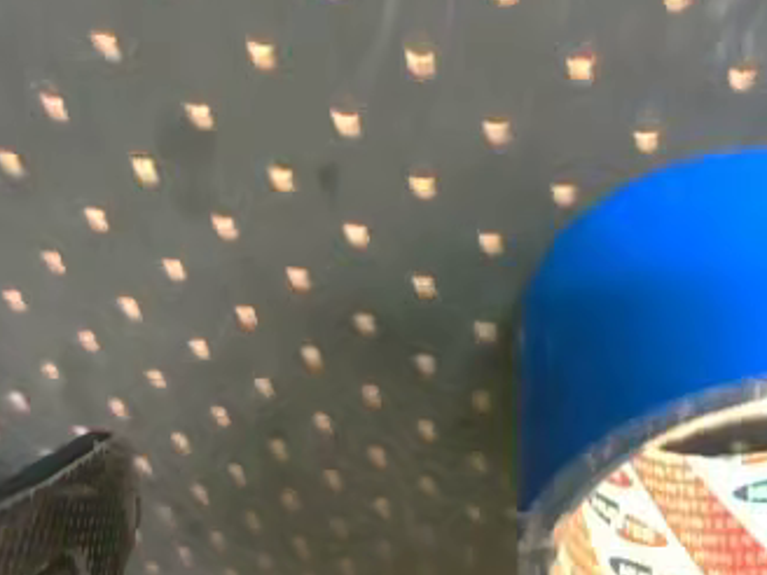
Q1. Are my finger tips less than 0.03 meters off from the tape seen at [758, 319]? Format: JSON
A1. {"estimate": false}

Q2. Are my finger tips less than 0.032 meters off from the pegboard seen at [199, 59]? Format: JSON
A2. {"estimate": false}

